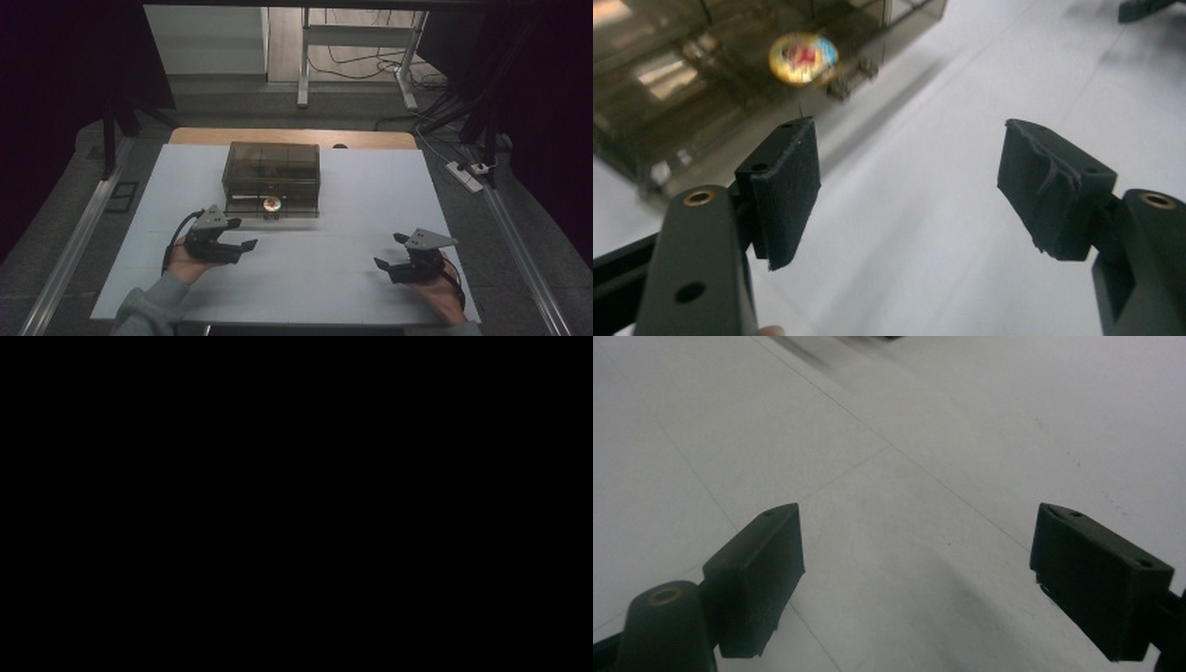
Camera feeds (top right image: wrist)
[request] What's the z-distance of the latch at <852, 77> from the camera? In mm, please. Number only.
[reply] 175
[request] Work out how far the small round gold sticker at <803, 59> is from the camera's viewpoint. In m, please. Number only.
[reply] 0.190
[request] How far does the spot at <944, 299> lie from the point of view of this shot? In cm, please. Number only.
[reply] 16.0
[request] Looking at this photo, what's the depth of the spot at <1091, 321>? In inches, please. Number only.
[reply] 6.3
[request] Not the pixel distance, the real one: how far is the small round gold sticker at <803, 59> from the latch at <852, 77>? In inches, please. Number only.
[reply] 1.6
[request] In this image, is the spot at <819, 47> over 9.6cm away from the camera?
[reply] Yes
